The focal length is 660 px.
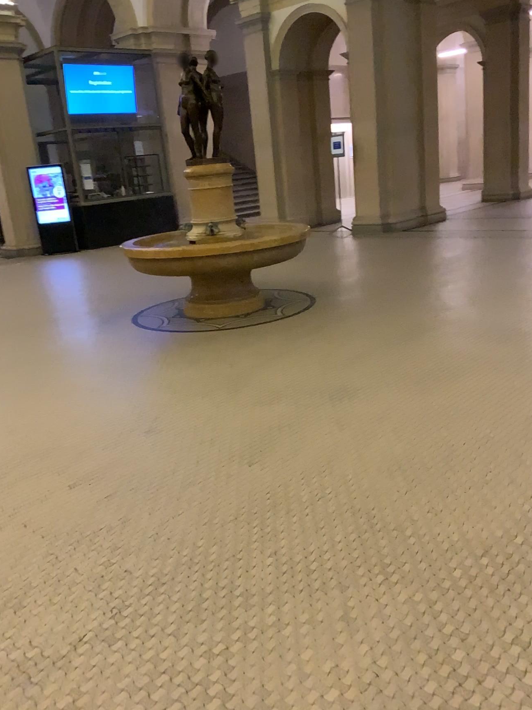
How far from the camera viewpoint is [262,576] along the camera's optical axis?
7.88ft

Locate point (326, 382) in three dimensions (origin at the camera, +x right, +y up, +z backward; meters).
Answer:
(0.41, -0.18, -4.42)

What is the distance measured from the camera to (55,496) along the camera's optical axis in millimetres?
3181

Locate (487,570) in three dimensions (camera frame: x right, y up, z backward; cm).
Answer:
(78, -76, -231)

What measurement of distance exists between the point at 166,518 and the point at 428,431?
4.84 ft

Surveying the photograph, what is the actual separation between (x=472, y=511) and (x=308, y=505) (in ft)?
2.23

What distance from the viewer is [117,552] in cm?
266

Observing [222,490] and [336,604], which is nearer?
[336,604]

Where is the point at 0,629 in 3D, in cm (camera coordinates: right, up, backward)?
(-92, -95, -227)

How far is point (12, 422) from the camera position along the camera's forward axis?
4.24 m

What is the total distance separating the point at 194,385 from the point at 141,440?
2.99 feet

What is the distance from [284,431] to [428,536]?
1.29 metres

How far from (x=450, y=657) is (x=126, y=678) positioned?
969 millimetres

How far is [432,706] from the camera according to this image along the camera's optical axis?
179cm

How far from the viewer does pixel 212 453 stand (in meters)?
3.49

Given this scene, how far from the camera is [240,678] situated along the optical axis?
1942 mm

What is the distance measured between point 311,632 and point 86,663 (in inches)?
28.1

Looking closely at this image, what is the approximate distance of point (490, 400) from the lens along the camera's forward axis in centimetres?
383

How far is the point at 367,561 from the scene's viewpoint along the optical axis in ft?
7.97
